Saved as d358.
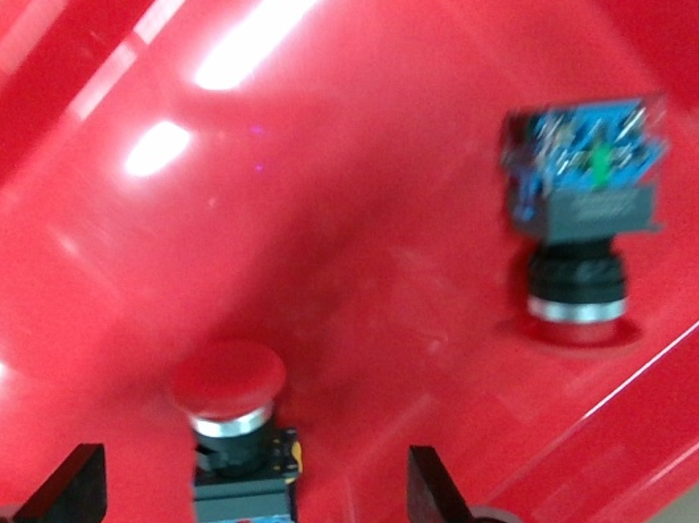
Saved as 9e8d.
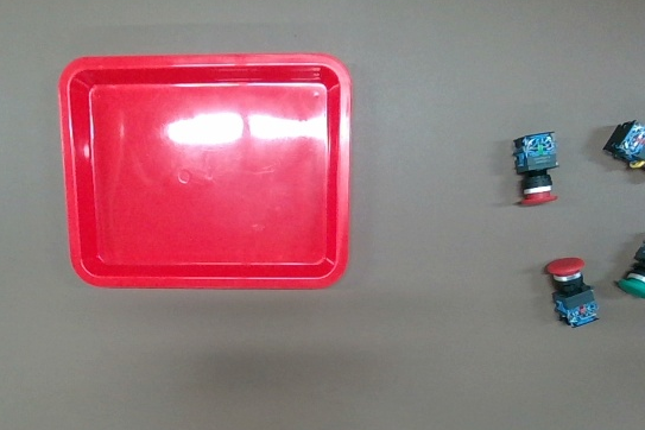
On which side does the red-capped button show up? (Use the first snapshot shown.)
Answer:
left
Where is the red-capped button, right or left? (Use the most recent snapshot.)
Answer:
right
